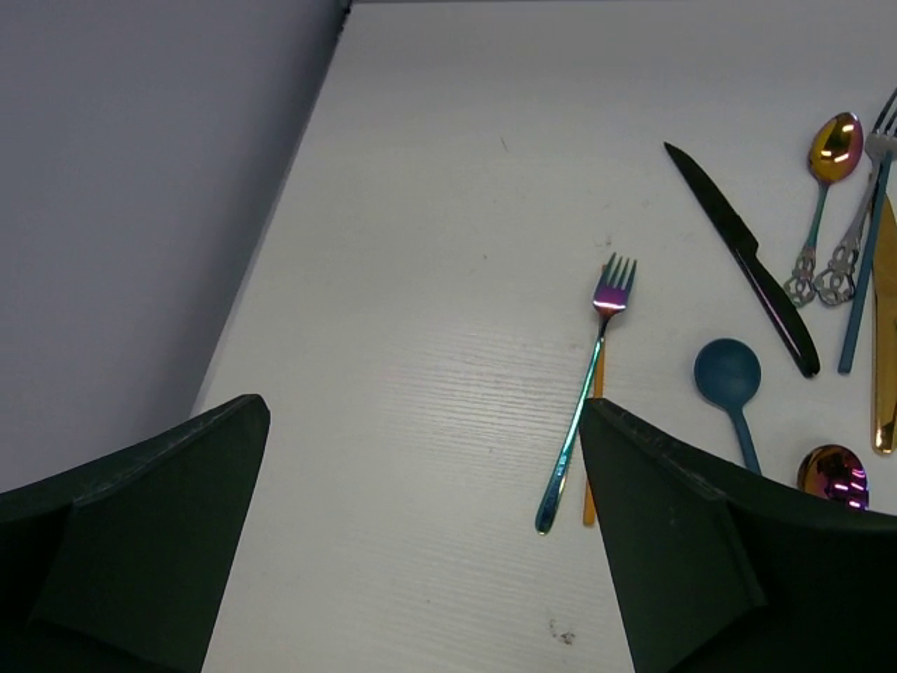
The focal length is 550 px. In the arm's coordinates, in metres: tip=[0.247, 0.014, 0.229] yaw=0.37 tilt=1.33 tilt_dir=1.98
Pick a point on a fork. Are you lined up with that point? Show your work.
Fork: pixel (614, 283)
Where the gripper would land if it went straight down: (489, 521)
Offset right in the image ≈ 0.096 m
Offset up in the image ≈ 0.161 m
Image right, in the arm's axes = (cos(yaw), sin(yaw)) = (cos(0.37), sin(0.37)) = (0.932, 0.362)
Image up, in the arm's axes = (-sin(yaw), cos(yaw)) = (-0.362, 0.932)
Move = offset right * image right + offset up * image up = 0.096 * (0.932, 0.362) + 0.161 * (-0.362, 0.932) = (0.031, 0.185) m
New position = tip + move = (0.247, 0.014) + (0.031, 0.185) = (0.278, 0.199) m
Length of the move = sqrt(0.031^2 + 0.185^2) = 0.188 m
Lined up (within 0.02 m)? 0.188 >= 0.02, so no
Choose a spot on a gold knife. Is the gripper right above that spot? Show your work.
Gold knife: pixel (886, 246)
Where the gripper would land if it went straight down: (489, 521)
Offset right in the image ≈ 0.284 m
Offset up in the image ≈ 0.179 m
Image right, in the arm's axes = (cos(yaw), sin(yaw)) = (cos(0.37), sin(0.37)) = (0.932, 0.362)
Image up, in the arm's axes = (-sin(yaw), cos(yaw)) = (-0.362, 0.932)
Move = offset right * image right + offset up * image up = 0.284 * (0.932, 0.362) + 0.179 * (-0.362, 0.932) = (0.200, 0.270) m
New position = tip + move = (0.247, 0.014) + (0.200, 0.270) = (0.447, 0.284) m
Length of the move = sqrt(0.200^2 + 0.270^2) = 0.336 m
Lined up (within 0.02 m)? 0.336 >= 0.02, so no
